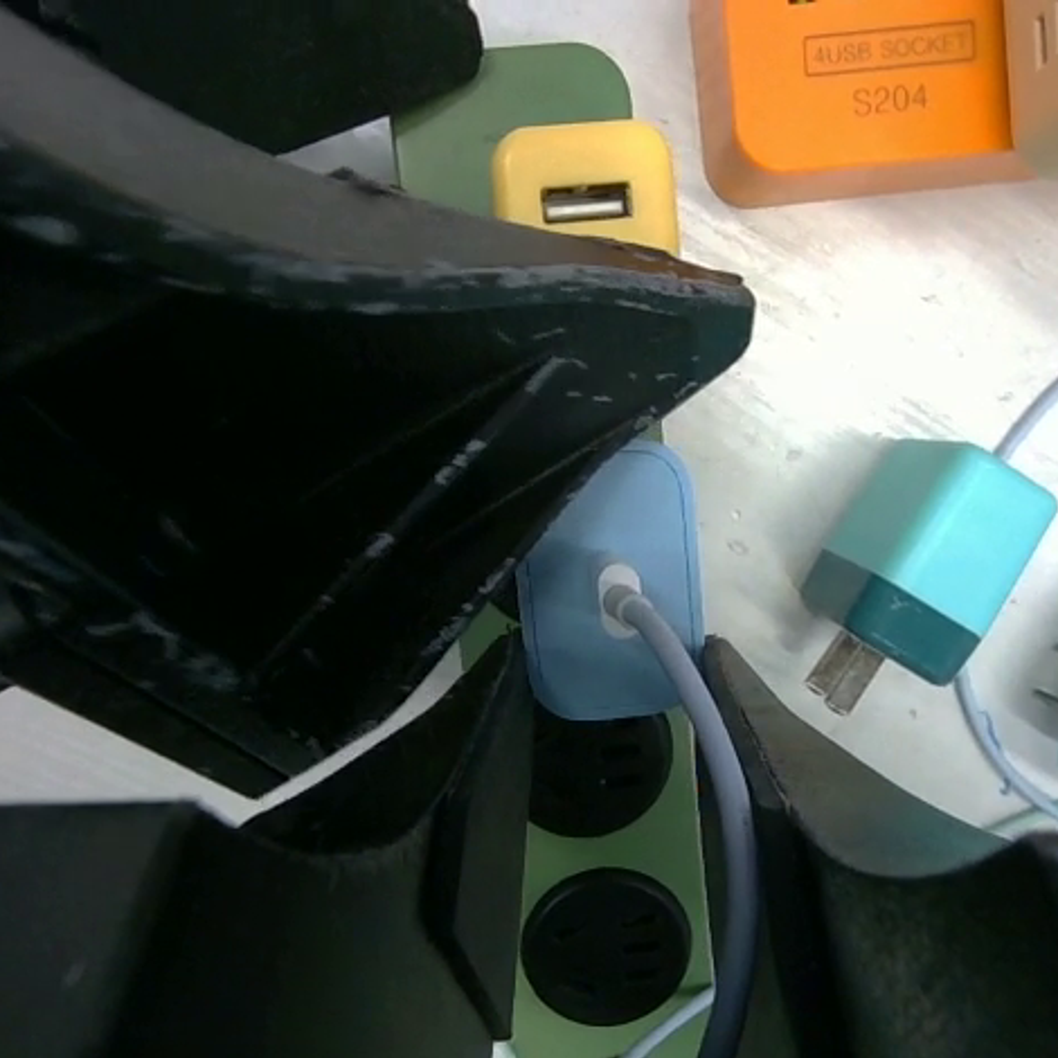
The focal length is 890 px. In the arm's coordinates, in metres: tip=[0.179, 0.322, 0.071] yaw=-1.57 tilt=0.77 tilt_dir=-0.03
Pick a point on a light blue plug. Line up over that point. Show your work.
Light blue plug: pixel (611, 581)
Spot straight below the gripper: (609, 602)
Offset right in the picture ≈ -0.001 m
Offset up in the picture ≈ 0.015 m
Picture right, in the arm's axes = (cos(yaw), sin(yaw)) = (cos(-1.57), sin(-1.57)) = (0.001, -1.000)
Picture up, in the arm's axes = (-sin(yaw), cos(yaw)) = (1.000, 0.001)
Move = offset right × picture right + offset up × picture up = -0.001 × (0.001, -1.000) + 0.015 × (1.000, 0.001) = (0.015, 0.001) m
Target = tip + move = (0.179, 0.322) + (0.015, 0.001) = (0.194, 0.323) m
Distance to move = √(0.015² + 0.001²) = 0.015 m
Lined up before the move (within 0.02 m)? 0.015 < 0.02, so yes
